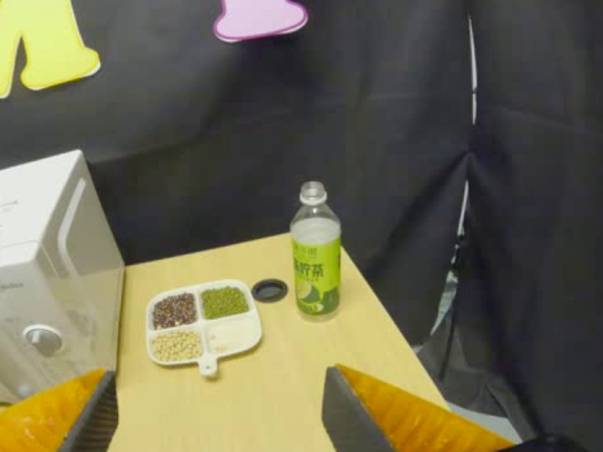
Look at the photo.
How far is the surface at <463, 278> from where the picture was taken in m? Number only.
1.074
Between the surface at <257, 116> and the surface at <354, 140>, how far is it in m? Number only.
0.204
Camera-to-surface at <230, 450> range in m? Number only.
0.377
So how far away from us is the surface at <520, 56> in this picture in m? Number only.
0.652
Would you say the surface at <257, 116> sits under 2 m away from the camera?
yes
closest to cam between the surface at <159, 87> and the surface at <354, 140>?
surface at <159, 87>
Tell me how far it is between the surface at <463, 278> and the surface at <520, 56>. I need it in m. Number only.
0.662
